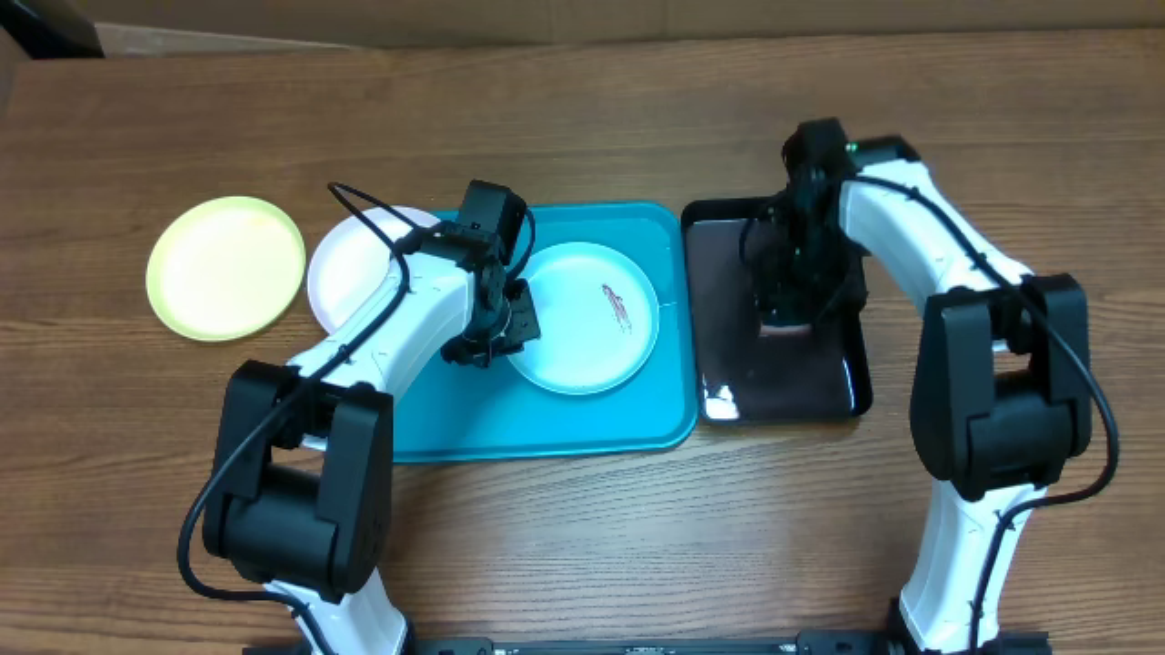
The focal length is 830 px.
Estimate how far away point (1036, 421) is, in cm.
51.6
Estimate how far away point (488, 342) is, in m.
0.807
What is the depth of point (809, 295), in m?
0.832
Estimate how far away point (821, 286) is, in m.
0.813
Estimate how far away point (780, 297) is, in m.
0.830
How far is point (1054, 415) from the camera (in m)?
0.517
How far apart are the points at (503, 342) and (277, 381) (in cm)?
36.0
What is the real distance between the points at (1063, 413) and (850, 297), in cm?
32.8
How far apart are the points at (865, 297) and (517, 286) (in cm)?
34.9
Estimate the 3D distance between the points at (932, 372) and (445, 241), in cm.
36.9
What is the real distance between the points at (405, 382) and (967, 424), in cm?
35.9
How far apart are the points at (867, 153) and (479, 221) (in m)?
0.328
